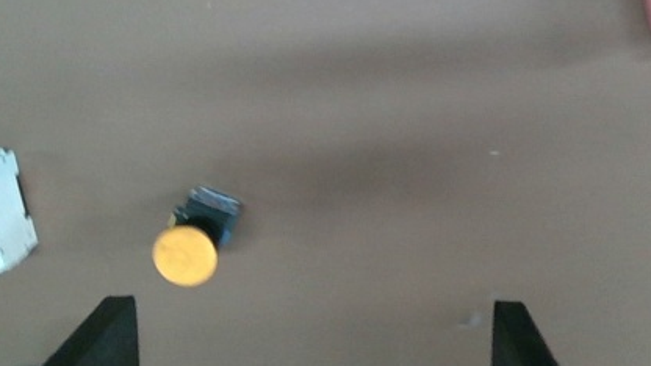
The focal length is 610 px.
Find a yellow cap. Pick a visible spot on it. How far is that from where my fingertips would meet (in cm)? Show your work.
Where the fingertips would meet: pixel (320, 316), depth ≈ 16.4 cm
Yellow cap: pixel (185, 254), depth ≈ 37.7 cm
Ahead = object depth − fingertip depth = 37.7 − 16.4 = 21.3 cm
Right of the fingertips ≈ -9.9 cm
Down from the fingertips ≈ 3.9 cm
Straight-line distance = √(ahead² + right² + down²) = √(21.3² + (-9.9)² + 3.9²) = 23.8 cm
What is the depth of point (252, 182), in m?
0.450
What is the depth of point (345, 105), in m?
0.437
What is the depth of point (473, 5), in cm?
42.3
